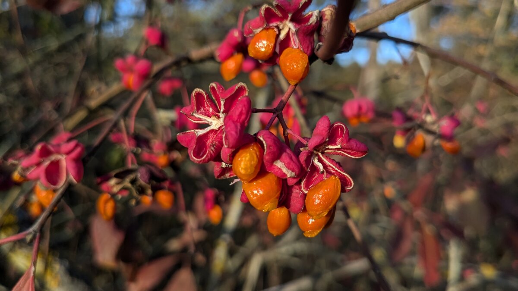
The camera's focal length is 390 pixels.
Input: How wide is the cluster of orange seeds at (x=272, y=189) where the fingers would close on it (centimetres)? Format: JSON
Output: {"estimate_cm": 1.8}
